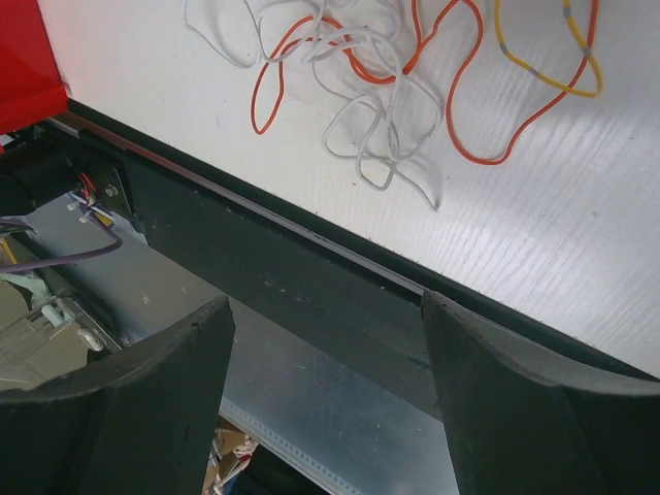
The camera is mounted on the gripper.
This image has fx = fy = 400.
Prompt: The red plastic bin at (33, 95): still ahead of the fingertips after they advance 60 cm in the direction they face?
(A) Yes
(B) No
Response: B

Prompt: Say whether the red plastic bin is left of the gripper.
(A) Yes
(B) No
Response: A

